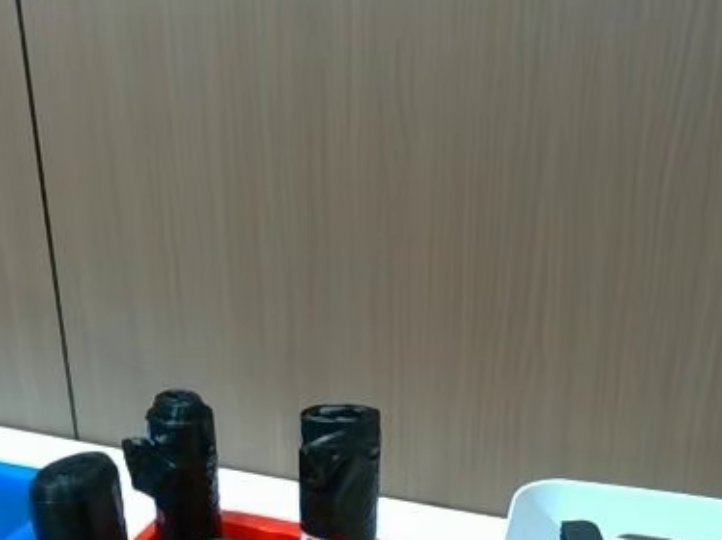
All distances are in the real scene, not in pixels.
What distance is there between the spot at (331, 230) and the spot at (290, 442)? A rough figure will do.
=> 20 cm
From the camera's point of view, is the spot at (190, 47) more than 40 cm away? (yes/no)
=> yes
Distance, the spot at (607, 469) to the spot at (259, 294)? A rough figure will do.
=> 31 cm
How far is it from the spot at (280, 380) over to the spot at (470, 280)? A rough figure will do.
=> 19 cm
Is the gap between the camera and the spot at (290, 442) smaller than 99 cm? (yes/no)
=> yes
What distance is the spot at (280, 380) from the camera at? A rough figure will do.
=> 65 cm
